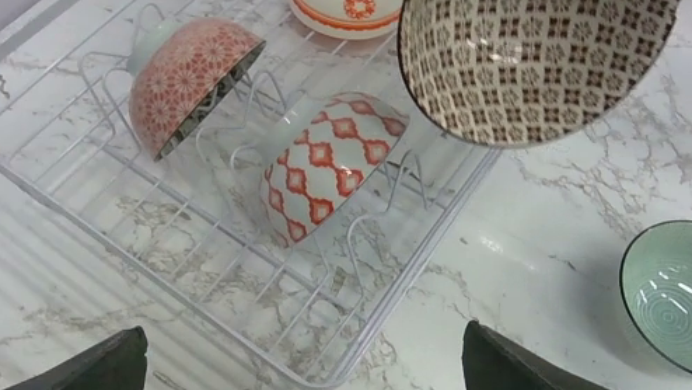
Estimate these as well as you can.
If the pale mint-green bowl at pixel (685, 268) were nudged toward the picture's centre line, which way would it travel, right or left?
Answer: Left
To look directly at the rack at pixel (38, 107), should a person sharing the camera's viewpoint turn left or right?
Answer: Left
